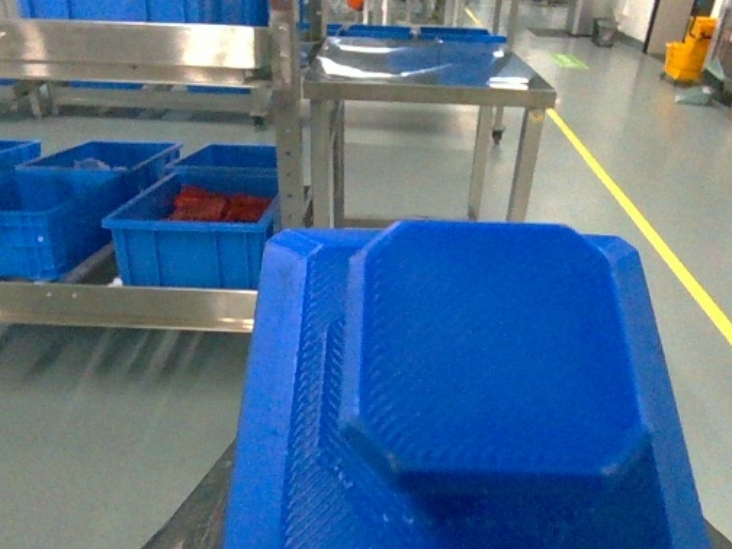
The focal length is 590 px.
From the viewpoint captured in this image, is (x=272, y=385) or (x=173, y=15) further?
(x=173, y=15)

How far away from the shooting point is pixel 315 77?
129.4cm

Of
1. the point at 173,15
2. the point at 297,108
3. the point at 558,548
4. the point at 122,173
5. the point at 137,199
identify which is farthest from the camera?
the point at 122,173

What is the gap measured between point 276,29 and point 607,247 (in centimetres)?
118.0

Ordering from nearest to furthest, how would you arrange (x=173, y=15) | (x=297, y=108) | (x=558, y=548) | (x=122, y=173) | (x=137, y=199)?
(x=558, y=548)
(x=173, y=15)
(x=297, y=108)
(x=137, y=199)
(x=122, y=173)

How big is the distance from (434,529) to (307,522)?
0.045ft

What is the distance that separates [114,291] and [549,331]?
4.502 ft

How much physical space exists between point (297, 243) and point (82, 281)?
4.700ft

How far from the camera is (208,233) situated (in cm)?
127.1

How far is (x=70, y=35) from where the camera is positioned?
3.362 feet

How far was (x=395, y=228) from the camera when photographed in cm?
6.6

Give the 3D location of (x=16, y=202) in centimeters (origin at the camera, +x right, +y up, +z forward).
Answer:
(-99.0, 20.4, 168.5)

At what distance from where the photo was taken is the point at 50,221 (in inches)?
51.87

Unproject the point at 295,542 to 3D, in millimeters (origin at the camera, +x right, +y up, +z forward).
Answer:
(-7, -28, 62)

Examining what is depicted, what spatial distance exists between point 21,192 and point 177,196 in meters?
0.458

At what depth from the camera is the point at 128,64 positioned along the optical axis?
104.5 cm

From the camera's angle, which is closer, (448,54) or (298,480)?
(298,480)

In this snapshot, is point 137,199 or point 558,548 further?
point 137,199

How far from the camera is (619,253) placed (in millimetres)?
69

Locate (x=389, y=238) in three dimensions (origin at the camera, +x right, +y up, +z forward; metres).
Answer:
(0.003, 0.004, 0.065)

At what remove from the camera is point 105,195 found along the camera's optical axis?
158.8 centimetres

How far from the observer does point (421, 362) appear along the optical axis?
0.061 metres

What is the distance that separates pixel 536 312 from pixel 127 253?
1.351m
